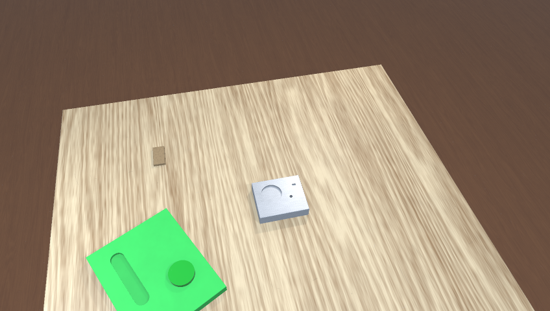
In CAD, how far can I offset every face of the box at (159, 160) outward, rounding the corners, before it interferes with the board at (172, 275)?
~5.1 inches.
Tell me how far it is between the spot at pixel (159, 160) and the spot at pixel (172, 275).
~11.7 inches.
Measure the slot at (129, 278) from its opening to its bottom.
~0.2 inches.
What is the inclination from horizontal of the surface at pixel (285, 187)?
~0 degrees.
